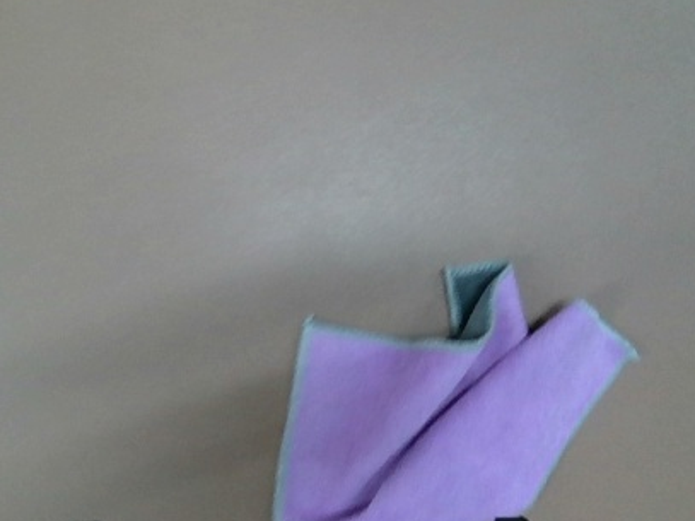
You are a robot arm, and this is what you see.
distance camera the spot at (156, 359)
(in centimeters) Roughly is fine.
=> About 41 cm
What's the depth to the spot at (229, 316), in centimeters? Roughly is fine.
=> About 42 cm
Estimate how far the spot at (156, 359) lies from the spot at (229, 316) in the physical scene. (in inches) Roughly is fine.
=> About 2 in
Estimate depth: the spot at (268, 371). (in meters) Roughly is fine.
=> About 0.42 m
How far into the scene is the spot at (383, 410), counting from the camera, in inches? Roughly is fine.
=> About 16 in
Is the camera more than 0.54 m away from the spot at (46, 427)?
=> No
